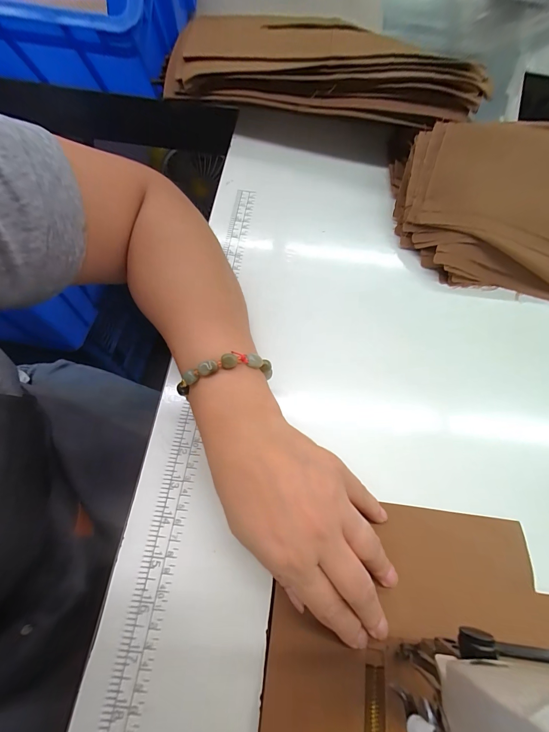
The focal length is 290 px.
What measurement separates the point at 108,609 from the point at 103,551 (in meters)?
0.138

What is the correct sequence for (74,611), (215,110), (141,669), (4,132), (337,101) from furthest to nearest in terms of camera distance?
(215,110) > (337,101) > (74,611) > (141,669) > (4,132)

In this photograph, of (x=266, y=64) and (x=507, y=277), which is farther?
(x=266, y=64)

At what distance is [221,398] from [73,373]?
0.335 m

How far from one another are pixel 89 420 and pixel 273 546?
0.275m

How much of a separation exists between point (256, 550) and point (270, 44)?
0.528 metres

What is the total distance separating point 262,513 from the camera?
175 millimetres

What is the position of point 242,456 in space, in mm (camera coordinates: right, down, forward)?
(-20, 57, 185)

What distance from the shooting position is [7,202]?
168 mm

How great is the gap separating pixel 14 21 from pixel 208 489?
588 mm

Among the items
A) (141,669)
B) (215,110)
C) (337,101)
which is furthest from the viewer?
(215,110)

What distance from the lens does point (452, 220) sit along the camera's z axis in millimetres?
304

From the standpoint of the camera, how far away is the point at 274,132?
1.389ft

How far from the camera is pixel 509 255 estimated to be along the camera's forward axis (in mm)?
311

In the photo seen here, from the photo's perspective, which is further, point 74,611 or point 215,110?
point 215,110

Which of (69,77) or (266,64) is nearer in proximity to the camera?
(266,64)

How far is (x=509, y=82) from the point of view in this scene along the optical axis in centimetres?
53.3

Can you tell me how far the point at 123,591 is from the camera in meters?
0.200

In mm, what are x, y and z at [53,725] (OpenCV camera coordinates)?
(-222, 361, 295)

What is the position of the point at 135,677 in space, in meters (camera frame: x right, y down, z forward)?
(-0.087, 0.194, 0.183)

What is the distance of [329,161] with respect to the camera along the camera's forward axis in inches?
15.50

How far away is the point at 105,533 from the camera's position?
31.0 cm

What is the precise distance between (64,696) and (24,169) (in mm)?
472
